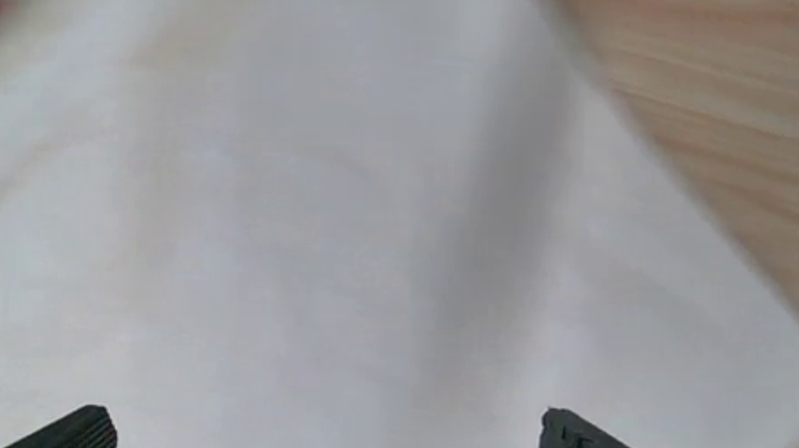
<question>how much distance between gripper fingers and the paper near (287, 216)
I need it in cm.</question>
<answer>14.6</answer>
